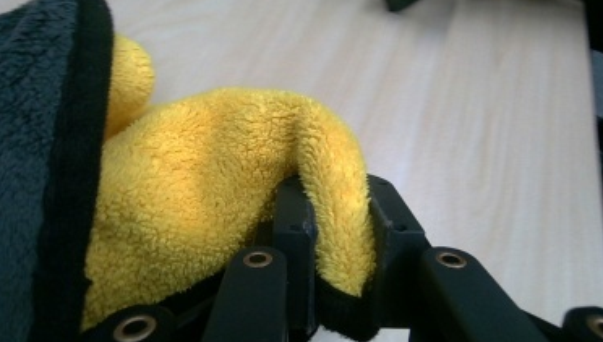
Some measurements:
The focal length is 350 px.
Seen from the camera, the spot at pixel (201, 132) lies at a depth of 11.3 cm.
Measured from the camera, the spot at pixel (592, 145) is 20.3 cm away.
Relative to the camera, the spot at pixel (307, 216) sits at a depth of 8.3 cm.
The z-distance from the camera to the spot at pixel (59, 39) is 8.6 cm.
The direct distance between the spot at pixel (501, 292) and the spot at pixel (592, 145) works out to 19.9 cm.
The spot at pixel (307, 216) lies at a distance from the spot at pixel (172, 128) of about 5.5 cm.
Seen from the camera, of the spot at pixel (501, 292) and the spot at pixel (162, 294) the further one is the spot at pixel (162, 294).
